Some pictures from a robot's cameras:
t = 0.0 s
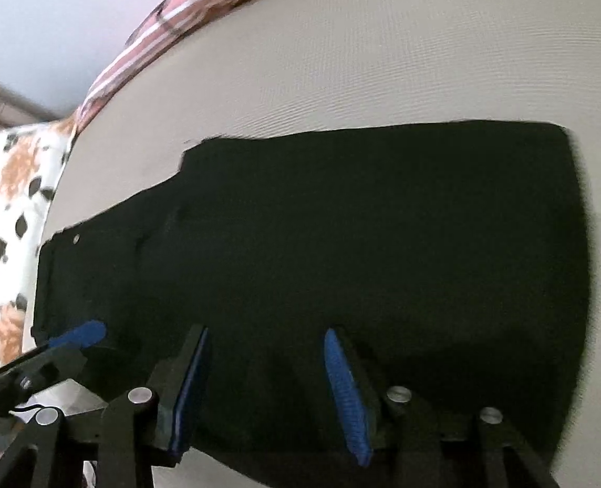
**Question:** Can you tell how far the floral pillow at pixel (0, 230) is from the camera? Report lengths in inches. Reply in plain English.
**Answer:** Looks like 19.5 inches.

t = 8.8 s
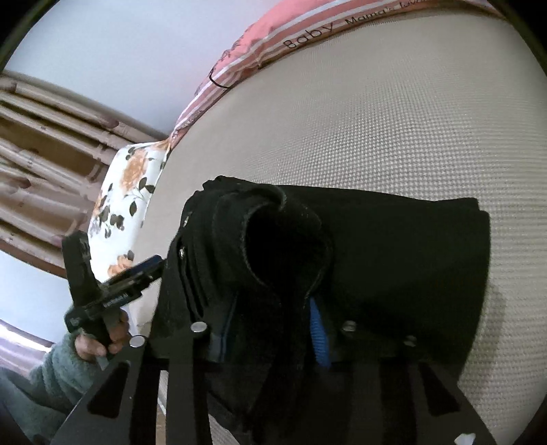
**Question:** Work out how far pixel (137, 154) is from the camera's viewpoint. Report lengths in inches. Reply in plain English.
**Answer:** Close to 26.5 inches.

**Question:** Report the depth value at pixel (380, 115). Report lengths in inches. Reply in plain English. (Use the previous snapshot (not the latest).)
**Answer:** 7.8 inches from the camera.

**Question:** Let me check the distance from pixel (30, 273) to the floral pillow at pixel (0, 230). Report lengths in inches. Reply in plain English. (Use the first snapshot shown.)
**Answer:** 5.8 inches

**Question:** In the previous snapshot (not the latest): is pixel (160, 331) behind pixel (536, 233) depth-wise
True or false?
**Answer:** True.

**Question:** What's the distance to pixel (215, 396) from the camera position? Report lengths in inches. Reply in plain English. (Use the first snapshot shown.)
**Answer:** It's about 7.4 inches away.

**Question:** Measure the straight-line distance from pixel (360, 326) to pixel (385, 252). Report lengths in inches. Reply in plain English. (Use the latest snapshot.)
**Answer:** I get 1.7 inches.

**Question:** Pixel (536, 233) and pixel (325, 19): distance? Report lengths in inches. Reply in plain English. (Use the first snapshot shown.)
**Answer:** Around 10.4 inches.

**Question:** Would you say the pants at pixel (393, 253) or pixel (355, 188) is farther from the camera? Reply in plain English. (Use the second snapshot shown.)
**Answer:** Pixel (355, 188) lies farther out.

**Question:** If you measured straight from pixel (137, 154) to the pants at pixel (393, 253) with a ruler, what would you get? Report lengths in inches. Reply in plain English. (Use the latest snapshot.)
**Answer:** Close to 35.1 inches.

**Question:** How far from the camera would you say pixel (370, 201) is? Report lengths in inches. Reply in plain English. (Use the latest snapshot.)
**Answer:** The camera is 4.5 inches from pixel (370, 201).

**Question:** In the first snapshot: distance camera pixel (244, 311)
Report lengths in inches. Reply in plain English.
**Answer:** Its depth is about 7.8 inches.

